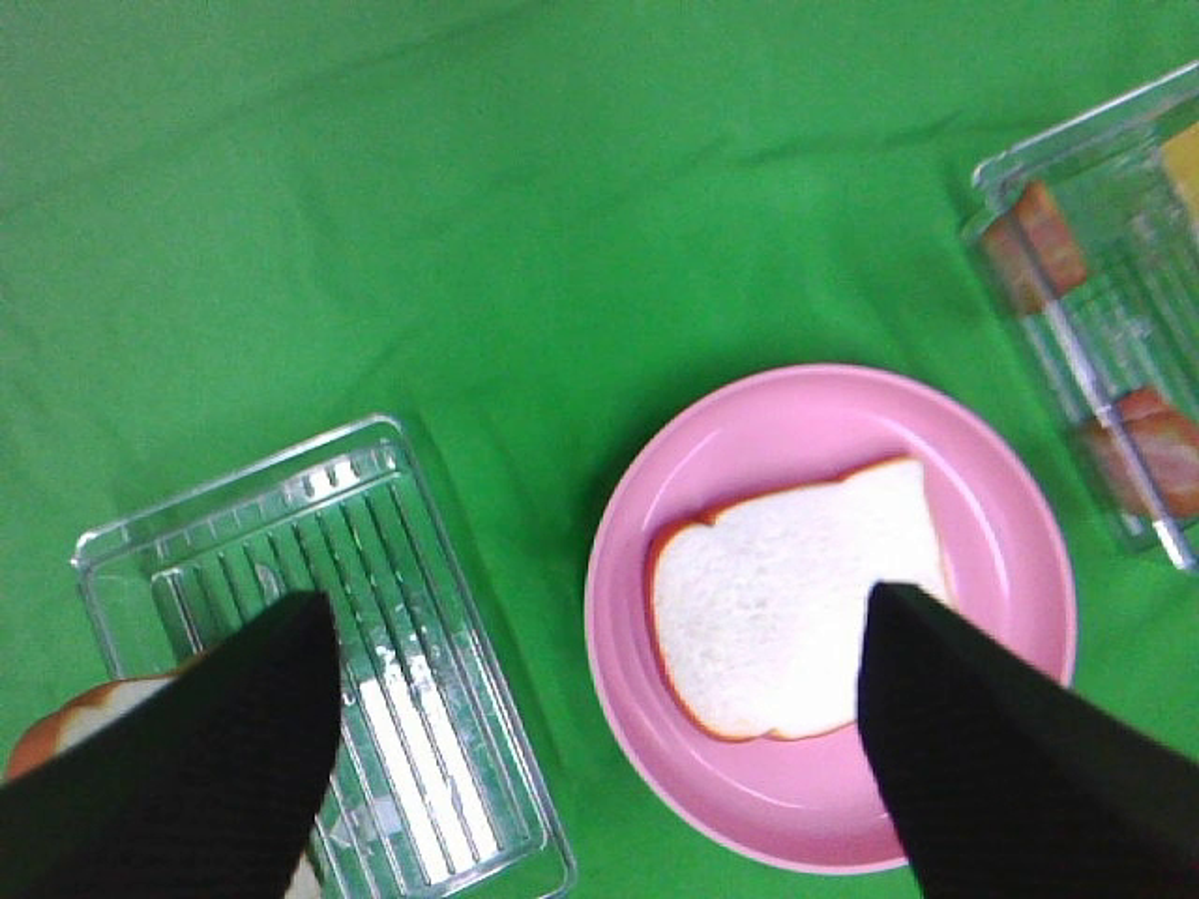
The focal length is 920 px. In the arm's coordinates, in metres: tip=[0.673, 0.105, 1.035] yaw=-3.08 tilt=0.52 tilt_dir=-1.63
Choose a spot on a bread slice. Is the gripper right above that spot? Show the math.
Bread slice: at (759, 581)
Going straight down, the gripper lands at: (531, 578)
Gap right in the picture ≈ 0.099 m
Gap up in the picture ≈ 0.001 m
Picture right, in the arm's axes = (cos(yaw), sin(yaw)) = (cos(-3.08), sin(-3.08)) = (-0.998, -0.062)
Picture up, in the arm's axes = (-sin(yaw), cos(yaw)) = (0.062, -0.998)
Move = gap right × picture right + gap up × picture up = 0.099 × (-0.998, -0.062) + 0.001 × (0.062, -0.998) = (-0.099, -0.007) m
New position = tip + move = (0.673, 0.105) + (-0.099, -0.007) = (0.574, 0.098) m
Distance to move = √((-0.099)² + (-0.007)²) = 0.099 m
Lined up (within 0.02 m)? 0.099 ≥ 0.02, so no
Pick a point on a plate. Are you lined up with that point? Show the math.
Plate: at (797, 804)
Going straight down, the gripper lands at: (531, 578)
Gap right in the picture ≈ 0.116 m
Gap up in the picture ≈ -0.093 m
Picture right, in the arm's axes = (cos(yaw), sin(yaw)) = (cos(-3.08), sin(-3.08)) = (-0.998, -0.062)
Picture up, in the arm's axes = (-sin(yaw), cos(yaw)) = (0.062, -0.998)
Move = gap right × picture right + gap up × picture up = 0.116 × (-0.998, -0.062) + (-0.093) × (0.062, -0.998) = (-0.122, 0.086) m
New position = tip + move = (0.673, 0.105) + (-0.122, 0.086) = (0.551, 0.191) m
Distance to move = √((-0.122)² + 0.086²) = 0.149 m
Lined up (within 0.02 m)? 0.149 ≥ 0.02, so no
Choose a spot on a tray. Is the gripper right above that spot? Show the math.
Tray: at (1113, 280)
Going straight down, the gripper lands at: (531, 578)
Gap right in the picture ≈ 0.284 m
Gap up in the picture ≈ 0.151 m
Picture right, in the arm's axes = (cos(yaw), sin(yaw)) = (cos(-3.08), sin(-3.08)) = (-0.998, -0.062)
Picture up, in the arm's axes = (-sin(yaw), cos(yaw)) = (0.062, -0.998)
Move = gap right × picture right + gap up × picture up = 0.284 × (-0.998, -0.062) + 0.151 × (0.062, -0.998) = (-0.274, -0.168) m
New position = tip + move = (0.673, 0.105) + (-0.274, -0.168) = (0.399, -0.063) m
Distance to move = √((-0.274)² + (-0.168)²) = 0.321 m
Lined up (within 0.02 m)? 0.321 ≥ 0.02, so no
